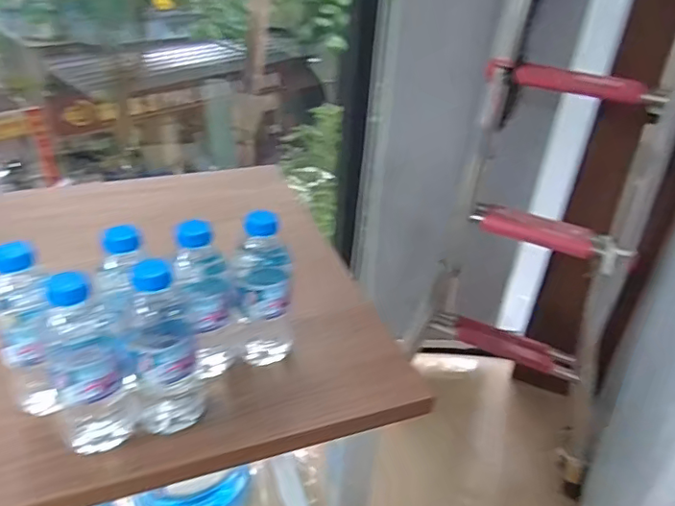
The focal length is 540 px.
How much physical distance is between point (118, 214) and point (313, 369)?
1.284ft

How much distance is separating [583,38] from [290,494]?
1.215 m

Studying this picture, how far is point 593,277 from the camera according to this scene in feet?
3.620

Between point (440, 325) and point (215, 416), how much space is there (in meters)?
0.871

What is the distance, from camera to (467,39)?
1.043 meters

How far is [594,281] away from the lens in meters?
1.107

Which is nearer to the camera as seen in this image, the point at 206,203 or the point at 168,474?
the point at 168,474

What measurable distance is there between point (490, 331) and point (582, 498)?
427mm

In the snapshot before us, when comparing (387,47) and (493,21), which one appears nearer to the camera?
(493,21)

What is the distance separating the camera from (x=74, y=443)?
46.6cm

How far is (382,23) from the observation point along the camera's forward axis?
108.3cm

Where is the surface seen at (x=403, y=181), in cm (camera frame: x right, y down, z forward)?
(15.1, -16.2, 123.6)

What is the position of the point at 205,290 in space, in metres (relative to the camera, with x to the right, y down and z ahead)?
(-0.128, 0.036, 0.524)

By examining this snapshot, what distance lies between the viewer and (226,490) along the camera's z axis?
1.197m

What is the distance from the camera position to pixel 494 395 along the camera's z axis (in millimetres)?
1528

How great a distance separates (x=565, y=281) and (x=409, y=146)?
530 millimetres

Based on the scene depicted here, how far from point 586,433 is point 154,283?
3.793 feet

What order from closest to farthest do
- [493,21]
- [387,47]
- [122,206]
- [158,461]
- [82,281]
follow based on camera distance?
[82,281] < [158,461] < [122,206] < [493,21] < [387,47]

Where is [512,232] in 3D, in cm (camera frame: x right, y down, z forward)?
(37.0, -4.3, 115.1)

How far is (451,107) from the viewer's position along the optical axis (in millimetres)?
1127

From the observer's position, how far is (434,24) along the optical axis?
1049 millimetres

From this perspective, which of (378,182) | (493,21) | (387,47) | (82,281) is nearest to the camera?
(82,281)

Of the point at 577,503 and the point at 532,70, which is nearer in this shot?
the point at 532,70
